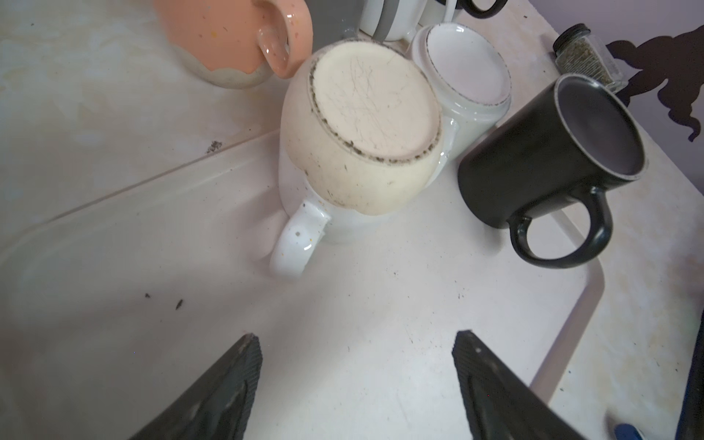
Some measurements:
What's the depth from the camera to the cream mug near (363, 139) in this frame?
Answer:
10.6 centimetres from the camera.
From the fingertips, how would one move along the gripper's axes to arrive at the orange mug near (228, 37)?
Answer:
To get to the orange mug near (228, 37): 8.2 centimetres left, 11.0 centimetres up and 13.2 centimetres forward.
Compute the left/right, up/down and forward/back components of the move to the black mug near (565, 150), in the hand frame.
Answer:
Go 13.4 centimetres right, 4.9 centimetres up and 9.1 centimetres forward.
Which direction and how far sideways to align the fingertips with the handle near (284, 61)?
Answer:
Around 4.7 centimetres left.
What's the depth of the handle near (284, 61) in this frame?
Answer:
It's 17.0 centimetres away.
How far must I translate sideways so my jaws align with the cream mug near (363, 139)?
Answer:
0.4 centimetres right.
